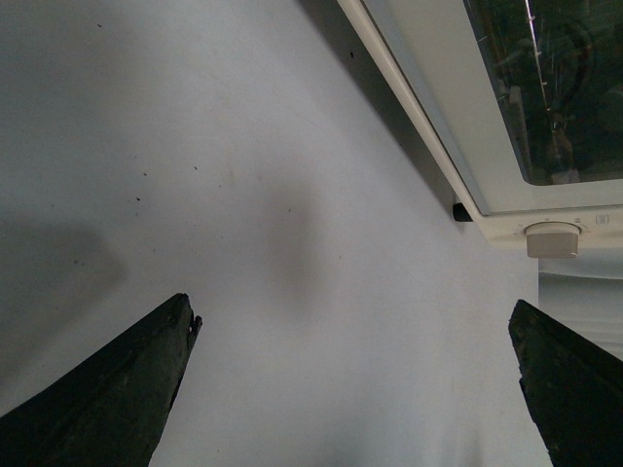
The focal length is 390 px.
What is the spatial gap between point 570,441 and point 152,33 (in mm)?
152

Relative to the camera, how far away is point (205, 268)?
0.130 meters

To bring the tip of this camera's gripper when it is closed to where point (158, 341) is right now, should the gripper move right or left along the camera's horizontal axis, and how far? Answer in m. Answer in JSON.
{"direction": "left", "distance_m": 0.042}

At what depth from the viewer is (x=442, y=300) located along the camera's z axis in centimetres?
33.1

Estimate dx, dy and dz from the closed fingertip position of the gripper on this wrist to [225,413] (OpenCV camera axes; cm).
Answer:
(-4.0, 4.2, 3.2)

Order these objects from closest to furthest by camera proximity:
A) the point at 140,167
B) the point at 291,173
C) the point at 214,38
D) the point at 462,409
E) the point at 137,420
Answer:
the point at 137,420 → the point at 140,167 → the point at 214,38 → the point at 291,173 → the point at 462,409

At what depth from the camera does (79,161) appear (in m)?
0.100

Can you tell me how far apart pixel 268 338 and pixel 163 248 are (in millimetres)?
58

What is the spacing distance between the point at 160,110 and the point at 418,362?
23.7 centimetres

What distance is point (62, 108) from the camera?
0.321 ft

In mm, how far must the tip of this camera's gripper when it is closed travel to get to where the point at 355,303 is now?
111

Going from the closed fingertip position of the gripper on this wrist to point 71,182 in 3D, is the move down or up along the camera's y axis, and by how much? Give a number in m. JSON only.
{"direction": "up", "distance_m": 0.033}

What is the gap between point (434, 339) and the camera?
1.011 feet

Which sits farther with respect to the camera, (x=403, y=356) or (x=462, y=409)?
(x=462, y=409)

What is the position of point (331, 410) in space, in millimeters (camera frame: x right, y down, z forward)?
(10, 82, 186)

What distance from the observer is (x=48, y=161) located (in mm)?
95

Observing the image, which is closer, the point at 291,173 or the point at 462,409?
the point at 291,173

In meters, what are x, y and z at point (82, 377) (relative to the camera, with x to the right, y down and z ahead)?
(-0.041, 0.025, 0.069)

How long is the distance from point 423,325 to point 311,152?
17.2 cm

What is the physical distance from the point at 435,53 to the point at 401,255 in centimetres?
13.3

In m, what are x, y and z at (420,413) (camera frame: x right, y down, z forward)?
(0.077, 0.124, 0.273)

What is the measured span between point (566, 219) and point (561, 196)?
0.104 feet

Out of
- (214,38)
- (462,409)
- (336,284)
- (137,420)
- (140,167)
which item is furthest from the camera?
(462,409)

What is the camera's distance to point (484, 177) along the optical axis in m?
0.262

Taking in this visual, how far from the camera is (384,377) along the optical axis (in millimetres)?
233

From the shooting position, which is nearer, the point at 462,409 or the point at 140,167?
the point at 140,167

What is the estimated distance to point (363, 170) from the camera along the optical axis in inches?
8.97
